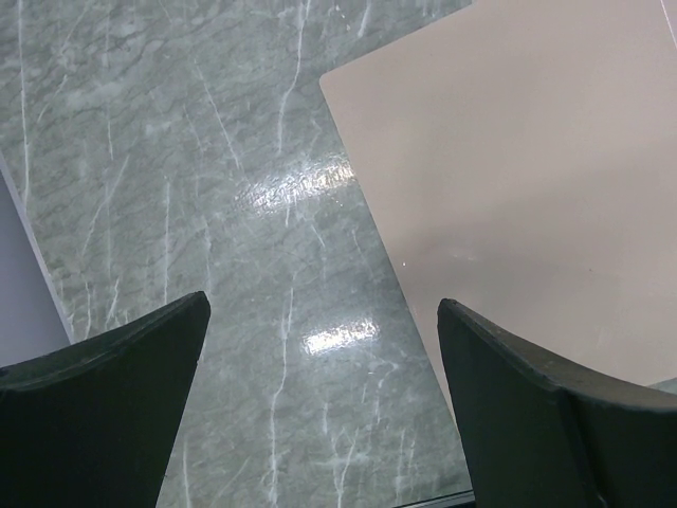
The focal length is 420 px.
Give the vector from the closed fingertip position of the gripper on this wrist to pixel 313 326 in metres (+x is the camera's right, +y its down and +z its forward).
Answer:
(-0.013, 0.038, 0.183)

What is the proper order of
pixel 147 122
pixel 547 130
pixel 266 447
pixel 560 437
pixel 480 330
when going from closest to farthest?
pixel 560 437 → pixel 480 330 → pixel 547 130 → pixel 147 122 → pixel 266 447

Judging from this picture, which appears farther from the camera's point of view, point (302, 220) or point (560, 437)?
point (302, 220)

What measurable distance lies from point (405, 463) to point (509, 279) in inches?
6.73

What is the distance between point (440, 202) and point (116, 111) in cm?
26.5

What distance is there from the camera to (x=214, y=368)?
347 millimetres

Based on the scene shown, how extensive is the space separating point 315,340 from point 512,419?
0.26 meters

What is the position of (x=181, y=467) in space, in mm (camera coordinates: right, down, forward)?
(-137, 186, 362)

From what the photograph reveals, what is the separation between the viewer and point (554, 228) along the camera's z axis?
301 mm

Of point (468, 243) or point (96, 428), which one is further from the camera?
point (468, 243)

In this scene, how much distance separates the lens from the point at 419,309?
320 mm

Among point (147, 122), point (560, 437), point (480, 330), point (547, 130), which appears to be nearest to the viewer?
point (560, 437)

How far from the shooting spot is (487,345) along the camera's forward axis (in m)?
0.10

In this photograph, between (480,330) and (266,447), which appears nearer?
(480,330)

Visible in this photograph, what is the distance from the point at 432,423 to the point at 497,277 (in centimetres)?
12.8

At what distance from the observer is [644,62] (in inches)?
11.09

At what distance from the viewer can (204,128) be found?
0.32 metres

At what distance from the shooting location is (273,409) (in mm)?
345

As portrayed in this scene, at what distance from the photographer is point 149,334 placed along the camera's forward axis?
105mm

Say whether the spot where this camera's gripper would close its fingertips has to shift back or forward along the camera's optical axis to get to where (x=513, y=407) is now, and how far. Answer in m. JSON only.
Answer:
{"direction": "back", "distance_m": 0.064}

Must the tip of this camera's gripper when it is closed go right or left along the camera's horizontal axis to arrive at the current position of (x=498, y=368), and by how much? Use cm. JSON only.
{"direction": "right", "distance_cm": 4.2}

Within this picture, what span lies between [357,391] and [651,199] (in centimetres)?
25.9

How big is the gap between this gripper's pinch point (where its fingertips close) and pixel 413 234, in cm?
17.9

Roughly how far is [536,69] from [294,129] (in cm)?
17.9

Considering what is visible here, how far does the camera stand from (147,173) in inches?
13.07

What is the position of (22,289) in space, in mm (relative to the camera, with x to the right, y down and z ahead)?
(-275, 29, 358)

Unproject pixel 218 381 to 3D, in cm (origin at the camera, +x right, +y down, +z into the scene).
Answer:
(-10.0, 10.5, 34.8)
